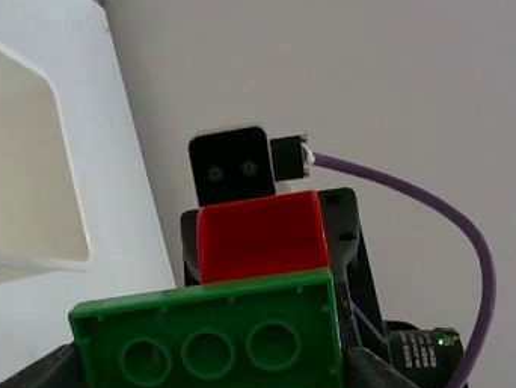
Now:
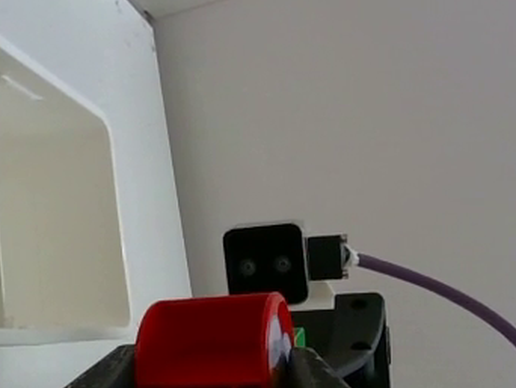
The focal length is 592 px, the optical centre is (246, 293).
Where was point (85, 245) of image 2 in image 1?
[42, 194]
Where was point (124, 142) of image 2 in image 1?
[85, 116]
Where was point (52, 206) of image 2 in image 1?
[9, 162]
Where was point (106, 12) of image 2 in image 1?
out of view
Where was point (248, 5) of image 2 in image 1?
out of view
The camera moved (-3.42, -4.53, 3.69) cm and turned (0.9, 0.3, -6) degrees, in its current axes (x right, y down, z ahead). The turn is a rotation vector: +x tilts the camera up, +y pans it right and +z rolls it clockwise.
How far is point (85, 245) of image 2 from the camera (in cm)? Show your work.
Match in image 1: (42, 194)
Lens distortion: small
Corrected for the turn = (42, 194) rotated by (-0.9, -0.3, 6) degrees = (50, 182)
Disparity in y = 182 - 245 = -63 px
Pixels from centre = 182 - 293 = -111 px
Depth = (focal length * move down - pixels from centre * move ahead) / disparity = (592 * (-4.53) - (-111) * 3.69) / (-63) = (-2681.76 - (-409.59)) / (-63) = -2272.17 / (-63) = 36.1 cm
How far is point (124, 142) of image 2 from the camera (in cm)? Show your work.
Match in image 1: (85, 116)
Lens distortion: small
Corrected for the turn = (85, 116) rotated by (-0.9, -0.3, 6) degrees = (101, 110)
Disparity in y = 110 - 142 = -32 px
Pixels from centre = 110 - 293 = -183 px
Depth = (focal length * move down - pixels from centre * move ahead) / disparity = (592 * (-4.53) - (-183) * 3.69) / (-32) = (-2681.76 - (-675.27)) / (-32) = -2006.49 / (-32) = 62.7 cm
